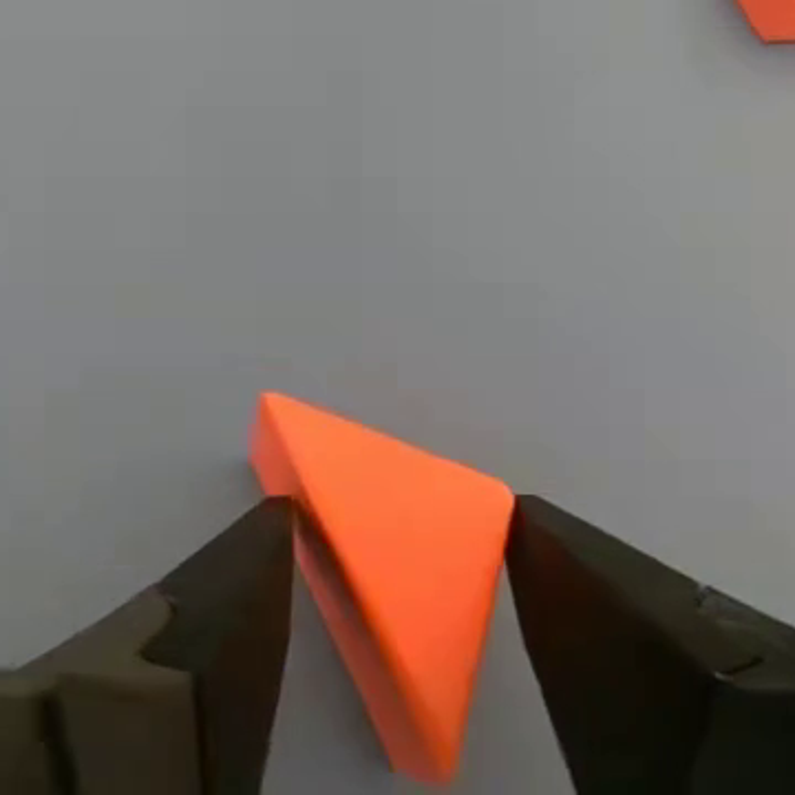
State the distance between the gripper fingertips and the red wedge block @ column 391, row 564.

0.7 in, roughly.

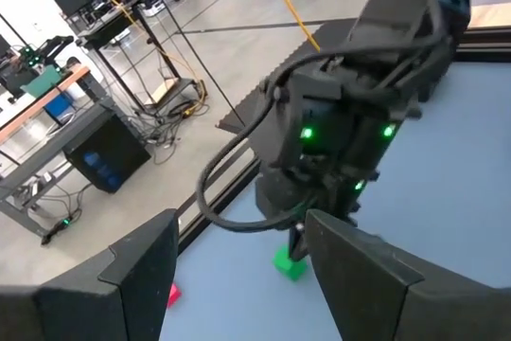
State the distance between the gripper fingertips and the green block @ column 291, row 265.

12.4 in, roughly.

